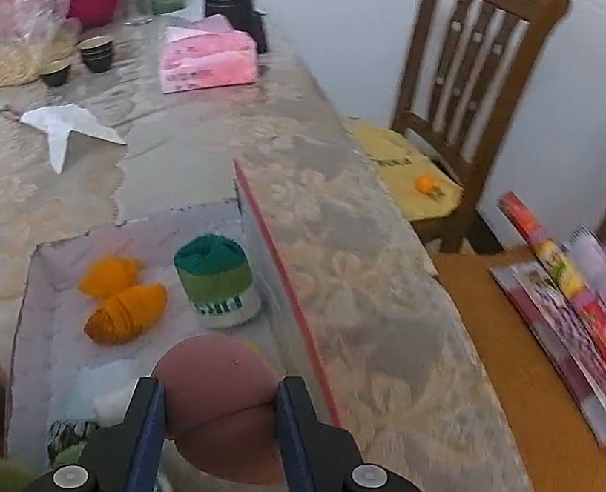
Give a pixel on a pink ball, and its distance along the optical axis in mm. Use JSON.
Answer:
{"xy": [220, 413], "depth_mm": 114}

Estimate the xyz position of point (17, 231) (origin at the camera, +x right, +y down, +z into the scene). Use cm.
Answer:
(-27.5, -1.8, 38.1)

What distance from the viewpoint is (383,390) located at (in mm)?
288

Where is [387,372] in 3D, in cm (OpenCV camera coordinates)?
(5.9, 8.4, 30.0)

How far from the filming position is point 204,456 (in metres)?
0.12

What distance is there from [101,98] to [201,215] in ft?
1.30

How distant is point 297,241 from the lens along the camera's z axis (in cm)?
38.9

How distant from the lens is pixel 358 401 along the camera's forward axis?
0.28 m

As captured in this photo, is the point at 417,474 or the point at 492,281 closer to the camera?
the point at 417,474

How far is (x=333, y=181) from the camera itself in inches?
18.00

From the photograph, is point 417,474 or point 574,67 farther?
point 574,67

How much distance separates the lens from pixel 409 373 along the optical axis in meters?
0.30

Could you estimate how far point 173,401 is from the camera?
115 mm

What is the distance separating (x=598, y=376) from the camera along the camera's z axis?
0.60m

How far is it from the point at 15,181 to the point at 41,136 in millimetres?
104

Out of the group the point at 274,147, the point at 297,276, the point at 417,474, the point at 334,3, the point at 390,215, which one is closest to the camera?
the point at 417,474

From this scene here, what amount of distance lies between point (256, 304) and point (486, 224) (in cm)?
127.0

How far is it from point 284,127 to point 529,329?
1.628 feet
